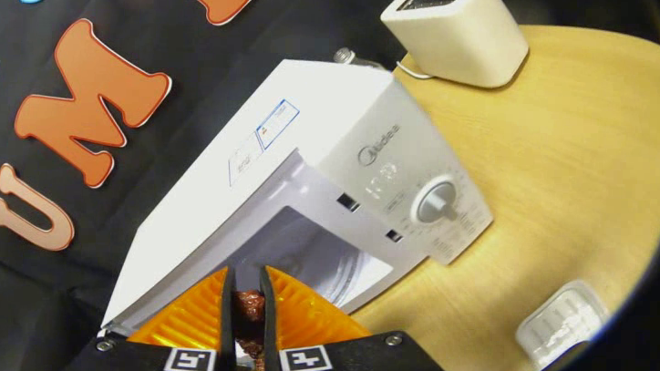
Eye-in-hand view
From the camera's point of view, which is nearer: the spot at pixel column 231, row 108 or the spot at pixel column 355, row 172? spot at pixel column 355, row 172
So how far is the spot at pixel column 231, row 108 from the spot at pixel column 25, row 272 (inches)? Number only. 41.9
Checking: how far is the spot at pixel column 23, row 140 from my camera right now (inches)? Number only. 15.9
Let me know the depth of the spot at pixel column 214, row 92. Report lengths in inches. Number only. 21.9
